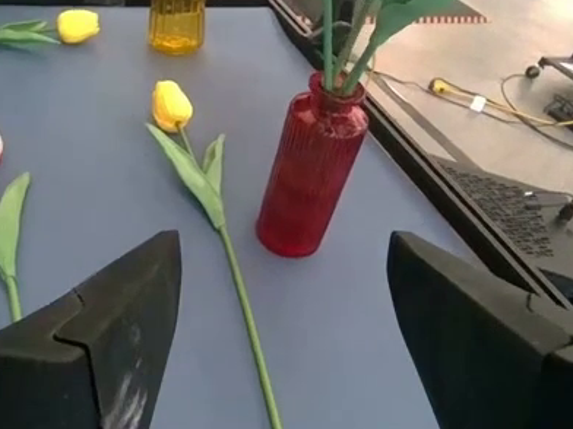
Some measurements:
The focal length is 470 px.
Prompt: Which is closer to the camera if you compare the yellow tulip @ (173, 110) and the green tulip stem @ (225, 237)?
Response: green tulip stem

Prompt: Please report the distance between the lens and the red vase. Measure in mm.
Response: 289

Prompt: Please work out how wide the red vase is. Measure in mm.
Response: 49

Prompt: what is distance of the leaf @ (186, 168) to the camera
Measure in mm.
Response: 378

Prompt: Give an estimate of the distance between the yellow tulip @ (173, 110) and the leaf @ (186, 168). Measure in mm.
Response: 70

